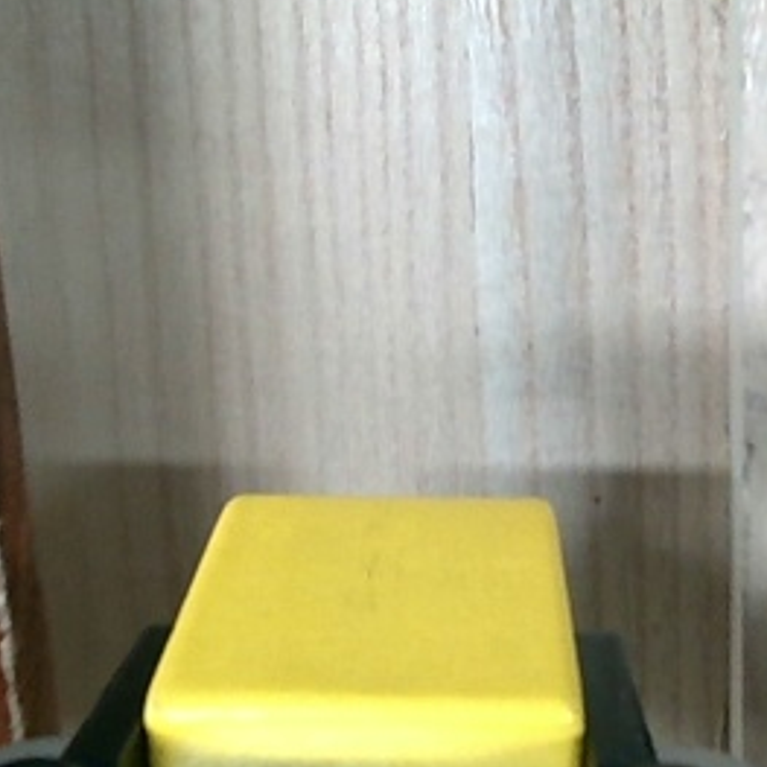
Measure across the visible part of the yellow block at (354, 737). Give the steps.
Physical size ~ 4.9 cm
Edge pixels: (150, 737), (581, 737)
Size in the image = 581 - 150 = 431 px
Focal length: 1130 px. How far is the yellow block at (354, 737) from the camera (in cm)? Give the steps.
Depth = focal length * physical size / size in the image = 1130 * 4.9 / 431 = 12.8 cm
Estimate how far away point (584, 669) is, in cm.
14.3
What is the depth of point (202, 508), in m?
0.275
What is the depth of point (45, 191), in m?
0.269
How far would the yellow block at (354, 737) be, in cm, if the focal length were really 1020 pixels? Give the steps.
Depth = focal length * physical size / size in the image = 1020 * 4.9 / 431 = 11.6 cm
